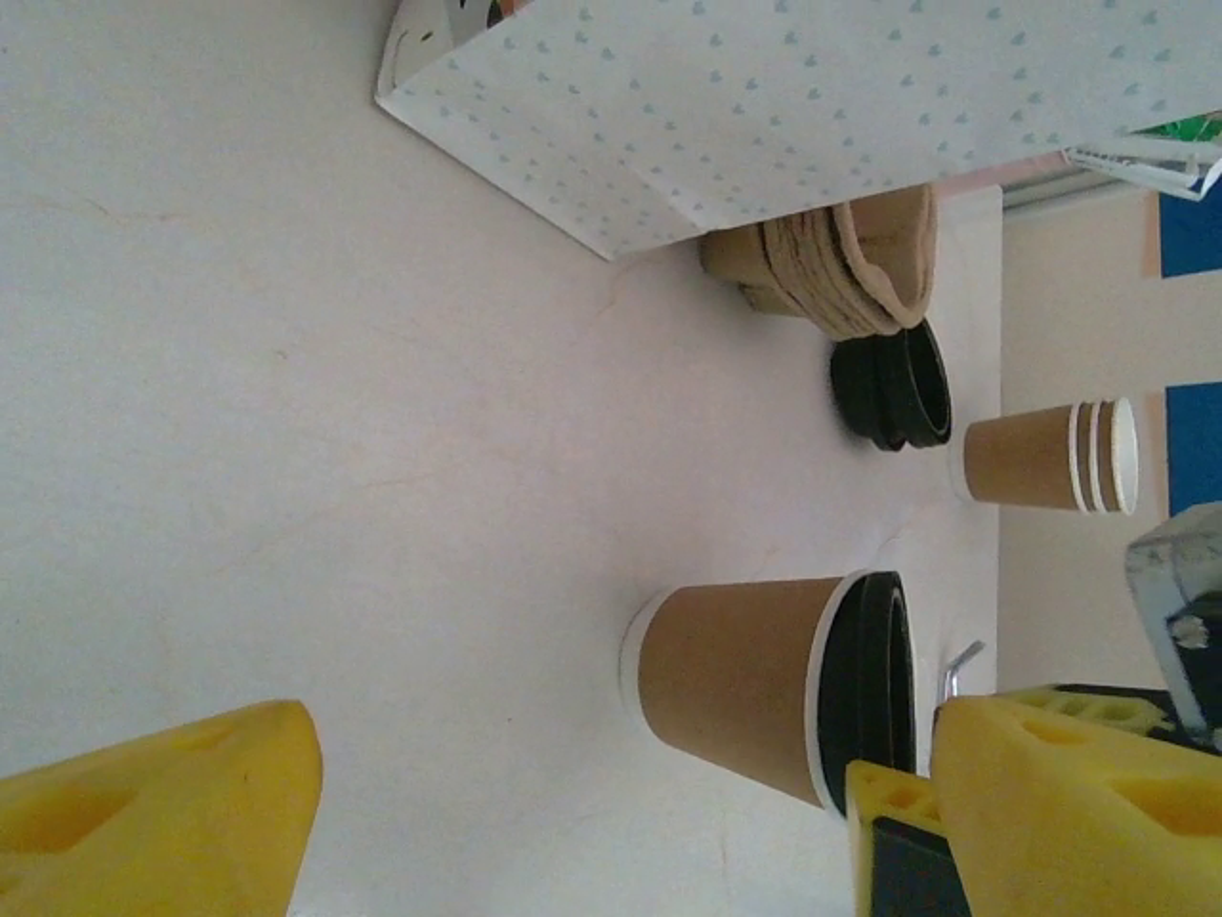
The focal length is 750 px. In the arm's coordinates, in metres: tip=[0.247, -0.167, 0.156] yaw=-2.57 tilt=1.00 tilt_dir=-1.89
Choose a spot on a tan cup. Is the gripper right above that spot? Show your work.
Tan cup: pixel (718, 660)
Spot straight below the gripper: (187, 644)
Error right in the image ≈ 0.156 m
Error up in the image ≈ -0.018 m
Image right, in the arm's axes = (cos(yaw), sin(yaw)) = (cos(-2.57), sin(-2.57)) = (-0.841, -0.541)
Image up, in the arm's axes = (-sin(yaw), cos(yaw)) = (0.541, -0.841)
Move = error right * image right + error up * image up = 0.156 * (-0.841, -0.541) + (-0.018) * (0.541, -0.841) = (-0.141, -0.069) m
New position = tip + move = (0.247, -0.167) + (-0.141, -0.069) = (0.106, -0.236) m
Distance to move = sqrt((-0.141)^2 + (-0.069)^2) = 0.157 m
Lined up (within 0.02 m)? 0.157 >= 0.02, so no
